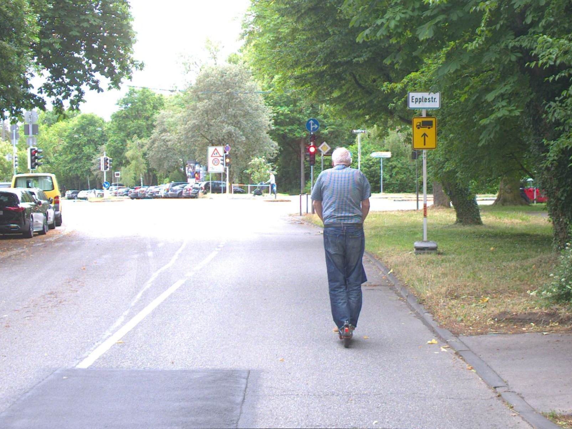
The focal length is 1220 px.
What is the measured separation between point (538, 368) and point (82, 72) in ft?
79.0

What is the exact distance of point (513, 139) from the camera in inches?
932

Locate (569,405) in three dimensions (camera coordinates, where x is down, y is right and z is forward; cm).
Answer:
(135, 202, 875)

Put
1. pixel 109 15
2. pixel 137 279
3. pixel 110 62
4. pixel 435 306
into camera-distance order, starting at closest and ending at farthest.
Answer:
pixel 435 306
pixel 137 279
pixel 109 15
pixel 110 62

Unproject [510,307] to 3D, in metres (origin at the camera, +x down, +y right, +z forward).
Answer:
(1.07, 2.60, 14.15)

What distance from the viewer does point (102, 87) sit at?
32287 mm

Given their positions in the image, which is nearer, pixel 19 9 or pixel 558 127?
pixel 558 127

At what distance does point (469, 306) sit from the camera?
14.7 metres

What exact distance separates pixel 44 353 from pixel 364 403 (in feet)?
12.3

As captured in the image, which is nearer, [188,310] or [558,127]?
[188,310]

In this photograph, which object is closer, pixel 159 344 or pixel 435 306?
pixel 159 344

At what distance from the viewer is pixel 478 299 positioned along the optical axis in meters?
15.1

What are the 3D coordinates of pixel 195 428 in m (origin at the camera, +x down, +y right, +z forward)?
(1.35, -0.57, 7.77)

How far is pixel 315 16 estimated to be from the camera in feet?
103

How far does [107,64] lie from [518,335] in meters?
22.4

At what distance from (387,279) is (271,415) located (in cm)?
1208

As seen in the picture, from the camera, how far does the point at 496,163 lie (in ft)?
77.5

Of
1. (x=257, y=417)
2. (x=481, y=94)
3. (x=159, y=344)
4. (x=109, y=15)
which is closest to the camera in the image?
(x=257, y=417)

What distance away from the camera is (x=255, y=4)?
45631mm

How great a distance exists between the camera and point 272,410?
8.43m

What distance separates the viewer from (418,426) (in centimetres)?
796

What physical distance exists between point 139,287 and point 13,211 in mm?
16737

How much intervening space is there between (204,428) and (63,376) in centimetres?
238
